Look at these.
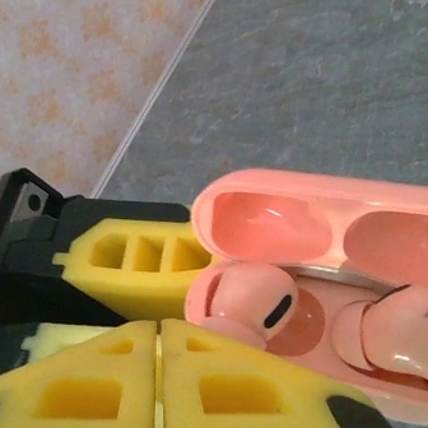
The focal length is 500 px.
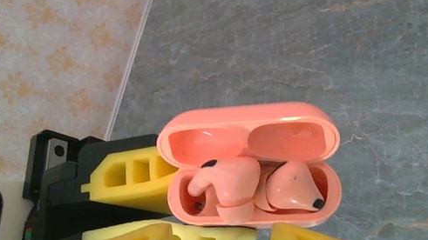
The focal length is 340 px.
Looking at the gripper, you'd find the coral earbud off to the right in this shot.
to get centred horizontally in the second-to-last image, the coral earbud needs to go left.
